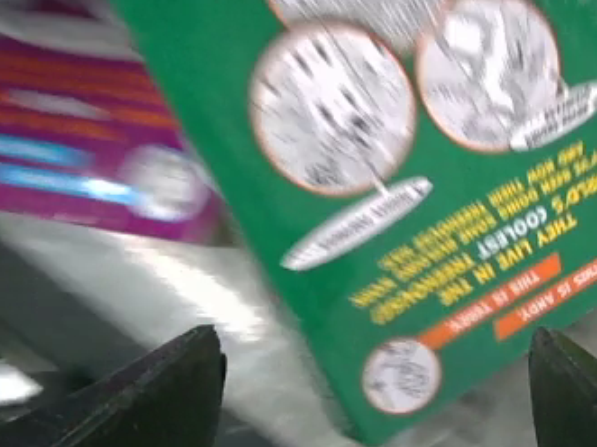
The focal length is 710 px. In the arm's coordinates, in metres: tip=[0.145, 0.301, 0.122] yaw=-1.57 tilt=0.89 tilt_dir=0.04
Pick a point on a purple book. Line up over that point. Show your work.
Purple book: at (9, 100)
Going straight down, the gripper lands at: (391, 327)
Gap right in the picture ≈ -0.127 m
Gap up in the picture ≈ 0.073 m
Picture right, in the arm's axes = (cos(yaw), sin(yaw)) = (cos(-1.57), sin(-1.57)) = (0.001, -1.000)
Picture up, in the arm's axes = (-sin(yaw), cos(yaw)) = (1.000, 0.001)
Move = gap right × picture right + gap up × picture up = -0.127 × (0.001, -1.000) + 0.073 × (1.000, 0.001) = (0.073, 0.127) m
New position = tip + move = (0.145, 0.301) + (0.073, 0.127) = (0.218, 0.428) m
Length of the move = √(0.073² + 0.127²) = 0.146 m
Already lined up (within 0.02 m)? 0.146 ≥ 0.02, so no
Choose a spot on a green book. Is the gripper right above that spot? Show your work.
Green book: at (381, 24)
Going straight down, the gripper lands at: (391, 327)
Gap right in the picture ≈ -0.002 m
Gap up in the picture ≈ 0.085 m
Picture right, in the arm's axes = (cos(yaw), sin(yaw)) = (cos(-1.57), sin(-1.57)) = (0.001, -1.000)
Picture up, in the arm's axes = (-sin(yaw), cos(yaw)) = (1.000, 0.001)
Move = gap right × picture right + gap up × picture up = -0.002 × (0.001, -1.000) + 0.085 × (1.000, 0.001) = (0.085, 0.002) m
New position = tip + move = (0.145, 0.301) + (0.085, 0.002) = (0.230, 0.303) m
Length of the move = √(0.085² + 0.002²) = 0.085 m
Lined up (within 0.02 m)? 0.085 ≥ 0.02, so no
